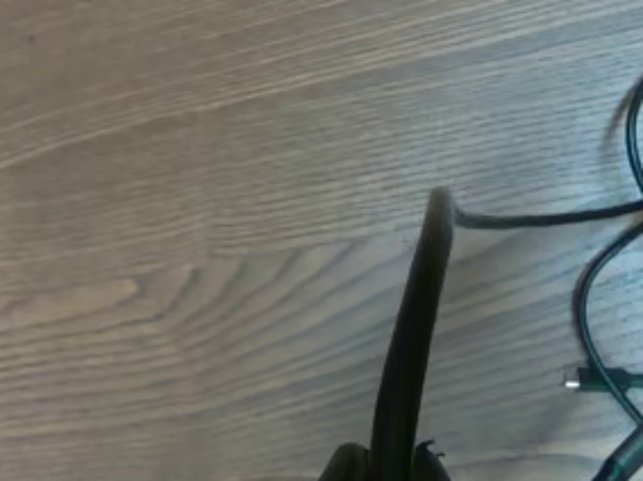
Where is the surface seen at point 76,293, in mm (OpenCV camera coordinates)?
(-146, 32, 460)

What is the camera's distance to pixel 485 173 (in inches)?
15.23

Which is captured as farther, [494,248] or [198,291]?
[198,291]

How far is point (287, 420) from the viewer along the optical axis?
1.360 feet

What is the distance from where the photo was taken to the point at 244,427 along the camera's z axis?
422 mm

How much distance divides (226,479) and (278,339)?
0.279 ft

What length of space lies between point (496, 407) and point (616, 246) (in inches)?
4.09

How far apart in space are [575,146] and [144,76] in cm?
25.6

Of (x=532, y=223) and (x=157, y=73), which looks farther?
(x=157, y=73)

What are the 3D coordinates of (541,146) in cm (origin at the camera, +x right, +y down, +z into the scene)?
(11.6, -5.0, 37.8)

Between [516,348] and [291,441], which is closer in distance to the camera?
[516,348]

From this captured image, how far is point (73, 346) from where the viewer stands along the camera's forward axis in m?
0.458

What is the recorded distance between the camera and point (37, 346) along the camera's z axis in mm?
466

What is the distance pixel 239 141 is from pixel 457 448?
209mm

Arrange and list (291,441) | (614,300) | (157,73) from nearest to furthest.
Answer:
(614,300) → (291,441) → (157,73)

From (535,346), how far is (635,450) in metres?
0.071

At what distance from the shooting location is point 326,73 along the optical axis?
1.369 ft

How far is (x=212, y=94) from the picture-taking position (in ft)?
1.438

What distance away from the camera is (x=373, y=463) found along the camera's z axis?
0.087 meters

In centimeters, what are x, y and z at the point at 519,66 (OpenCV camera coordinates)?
(10.6, -9.3, 38.4)

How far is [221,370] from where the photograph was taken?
0.428 metres

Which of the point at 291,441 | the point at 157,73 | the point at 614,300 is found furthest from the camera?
the point at 157,73

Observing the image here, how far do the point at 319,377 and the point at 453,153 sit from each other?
143 millimetres
